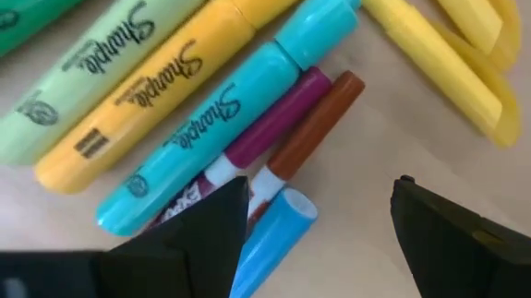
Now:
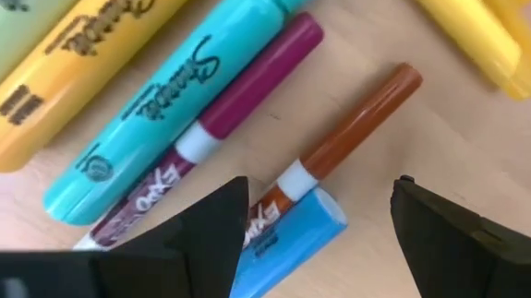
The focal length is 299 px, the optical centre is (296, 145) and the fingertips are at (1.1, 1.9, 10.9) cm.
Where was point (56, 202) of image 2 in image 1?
[106, 216]
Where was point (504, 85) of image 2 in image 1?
[490, 134]
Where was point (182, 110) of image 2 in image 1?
[209, 142]
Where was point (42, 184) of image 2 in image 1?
[97, 201]
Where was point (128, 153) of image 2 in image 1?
[167, 177]
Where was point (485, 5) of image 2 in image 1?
[472, 69]
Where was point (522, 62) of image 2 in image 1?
[503, 115]
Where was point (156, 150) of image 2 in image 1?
[189, 176]
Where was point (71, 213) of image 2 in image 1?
[118, 225]
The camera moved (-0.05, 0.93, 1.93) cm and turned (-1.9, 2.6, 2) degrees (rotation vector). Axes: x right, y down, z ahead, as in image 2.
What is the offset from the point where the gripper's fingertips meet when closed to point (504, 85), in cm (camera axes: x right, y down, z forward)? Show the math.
Match in image 1: (490, 134)
Lens distortion: small
With the camera's turn undone = (490, 134) rotated by (1.9, -2.6, -2) degrees = (471, 118)
Disparity in x = 471 - 504 = -33 px
Pixels from centre = 471 - 296 = 175 px
Depth = (focal length × move right - pixels from centre × move ahead) / disparity = (299 × (-0.05) - 175 × 1.93) / (-33) = (-14.95 - 337.75) / (-33) = -352.7 / (-33) = 10.7 cm
Right of the camera = (x - centre x) × depth / focal length = (504 - 296) × 10.7 / 299 = 7.4 cm
Down from the camera = (y - centre y) × depth / focal length = (85 - 145) × 10.7 / 299 = -2.1 cm
Offset = (right, down, depth) - fingertips = (7.4, -2.1, 10.7) - (1.1, 1.9, 10.9) = (6.3, -4.0, -0.2) cm
Between the fingers? no
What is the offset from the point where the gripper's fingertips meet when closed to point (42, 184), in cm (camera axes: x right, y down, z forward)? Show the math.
Match in image 1: (97, 201)
Lens distortion: small
With the camera's turn undone = (97, 201) rotated by (1.9, -2.6, -2) degrees = (80, 200)
Disparity in x = 80 - 42 = 38 px
Pixels from centre = 80 - 296 = -216 px
Depth = (focal length × move right - pixels from centre × move ahead) / disparity = (299 × (-0.05) - (-216) × 1.93) / 38 = (-14.95 - (-416.88)) / 38 = 401.93 / 38 = 10.6 cm
Right of the camera ≈ -9.2 cm
Down from the camera ≈ 1.4 cm
Offset = (right, down, depth) - fingertips = (-9.2, 1.4, 10.6) - (1.1, 1.9, 10.9) = (-10.3, -0.5, -0.3) cm
Between the fingers? no
